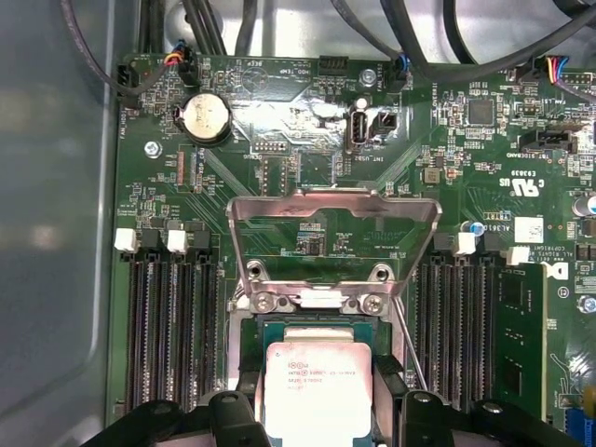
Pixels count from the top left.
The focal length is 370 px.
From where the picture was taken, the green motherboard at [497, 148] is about 6.6 in away.
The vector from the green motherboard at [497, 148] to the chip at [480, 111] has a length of 0.7 in.
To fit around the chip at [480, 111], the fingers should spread 0.4 in.
